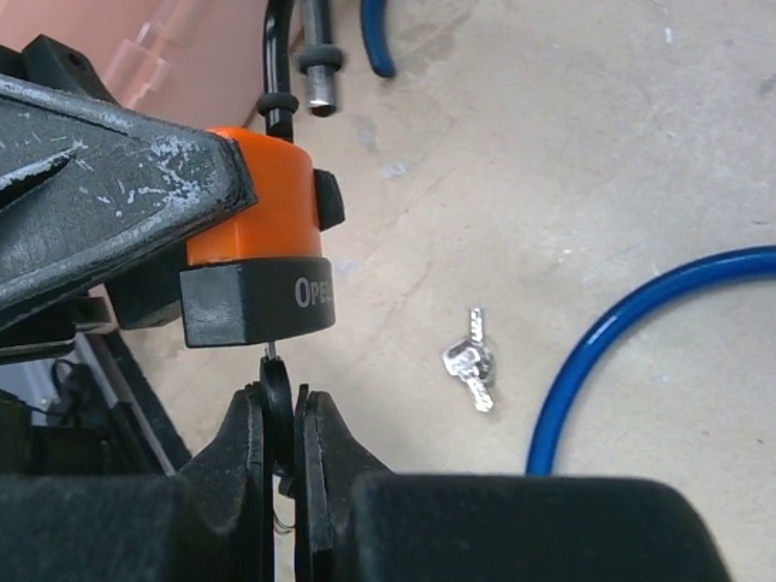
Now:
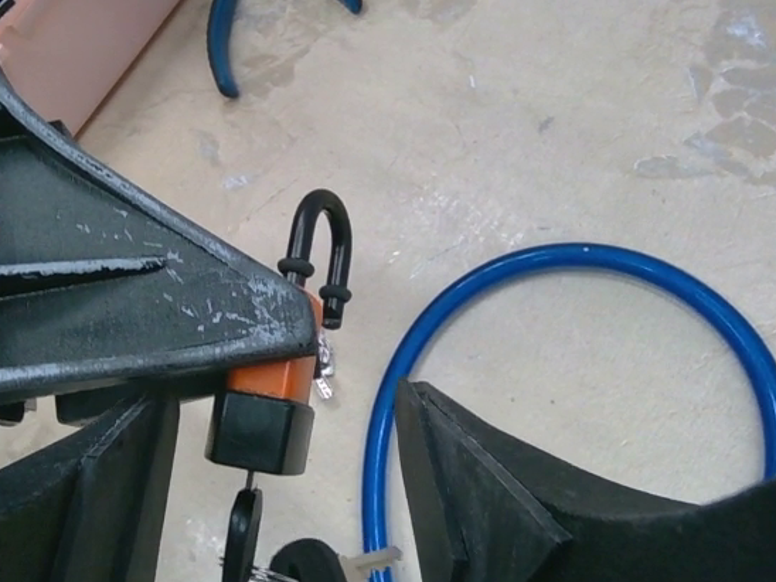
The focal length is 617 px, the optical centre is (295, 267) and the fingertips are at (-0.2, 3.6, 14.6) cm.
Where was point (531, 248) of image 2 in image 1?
[740, 250]
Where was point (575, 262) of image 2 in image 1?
out of view
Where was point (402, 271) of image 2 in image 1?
[574, 272]
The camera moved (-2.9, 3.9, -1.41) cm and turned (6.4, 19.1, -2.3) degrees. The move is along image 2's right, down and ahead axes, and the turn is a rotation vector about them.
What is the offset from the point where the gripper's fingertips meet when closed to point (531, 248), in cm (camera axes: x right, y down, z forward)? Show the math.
In image 1: (740, 250)
Lens distortion: small
Without the rotation = (740, 250) rotated by (-6.4, -19.1, 2.3) degrees = (480, 328)
Disparity in y = 328 - 248 = 80 px
Pixels from centre = 328 - 267 = 61 px
Depth = (focal length * move down - pixels from centre * move ahead) / disparity = (617 * 3.9 - 61 * (-1.41)) / 80 = (2406.3 - (-86.01)) / 80 = 2492.31 / 80 = 31.2 cm
Right of the camera = (x - centre x) * depth / focal length = (531 - 295) * 31.2 / 617 = 11.9 cm
Down from the camera = (y - centre y) * depth / focal length = (248 - 267) * 31.2 / 617 = -1.0 cm
Offset = (right, down, depth) - fingertips = (11.9, -1.0, 31.2) - (-0.2, 3.6, 14.6) = (12.1, -4.6, 16.6) cm
Would closing now pinch that exact spot? no
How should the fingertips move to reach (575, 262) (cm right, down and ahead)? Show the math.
In image 1: out of view, so can't triangulate
Depth by eye: about 30.2 cm
Right of the camera = (x - centre x) * depth / focal length = (575 - 295) * 30.2 / 617 = 13.7 cm
Down from the camera = (y - centre y) * depth / focal length = (262 - 267) * 30.2 / 617 = -0.2 cm
Offset = (right, down, depth) - fingertips = (13.7, -0.2, 30.2) - (-0.2, 3.6, 14.6) = (13.9, -3.8, 15.6) cm
Would closing now pinch that exact spot? no
